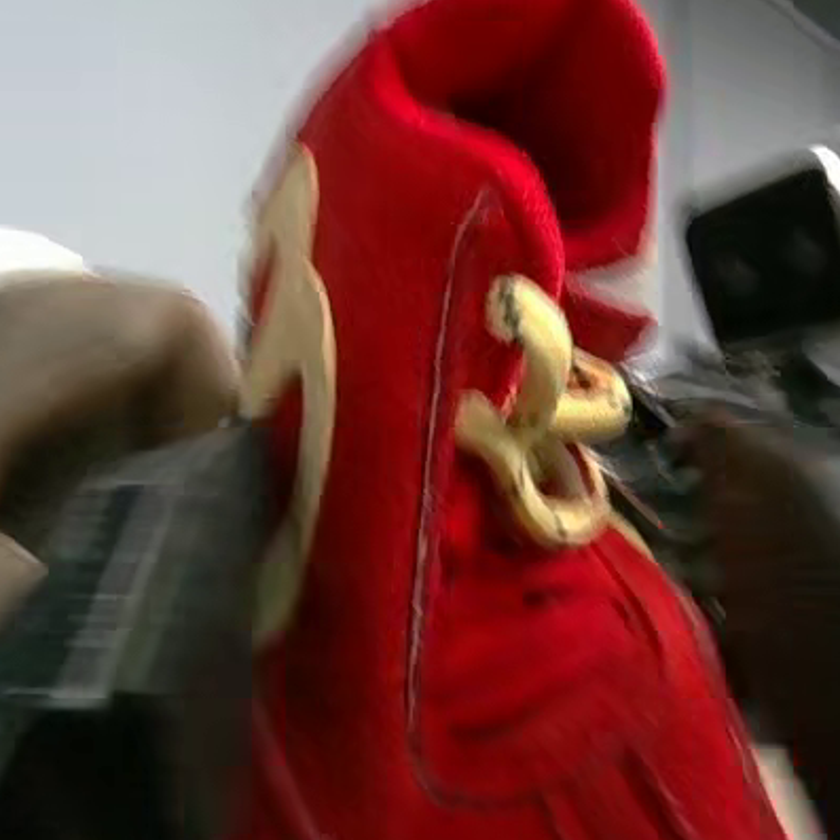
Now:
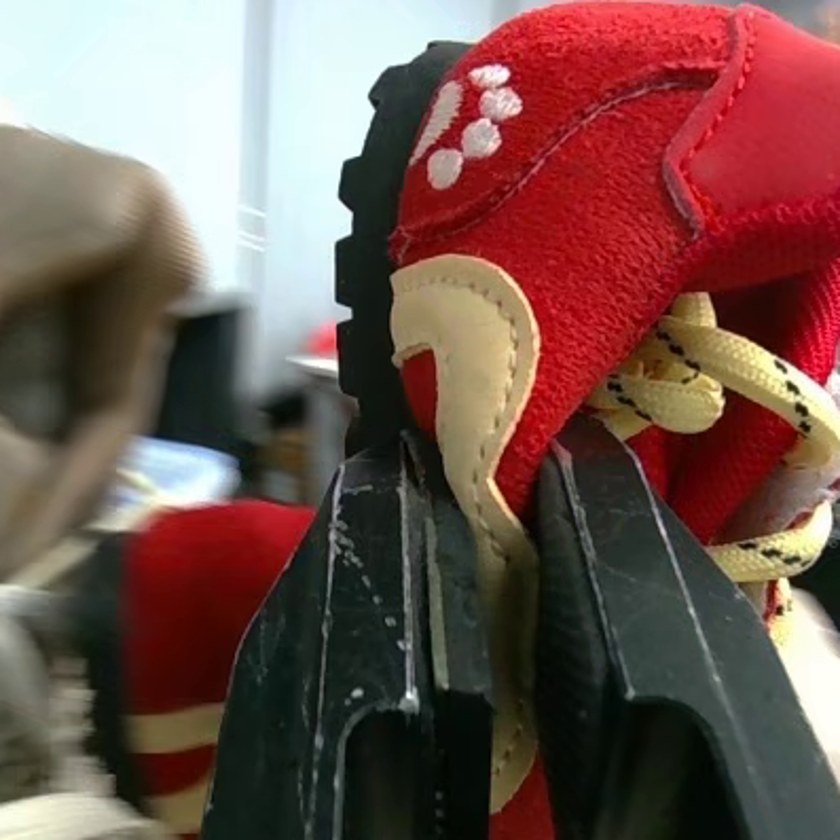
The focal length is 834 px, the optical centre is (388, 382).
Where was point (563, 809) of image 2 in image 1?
on the gripper
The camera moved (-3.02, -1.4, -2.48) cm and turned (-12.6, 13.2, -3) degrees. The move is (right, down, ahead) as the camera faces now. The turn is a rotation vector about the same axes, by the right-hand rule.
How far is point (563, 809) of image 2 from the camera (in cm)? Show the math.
Match in image 1: it moves with the camera, so can't triangulate
Depth ~ 6.6 cm
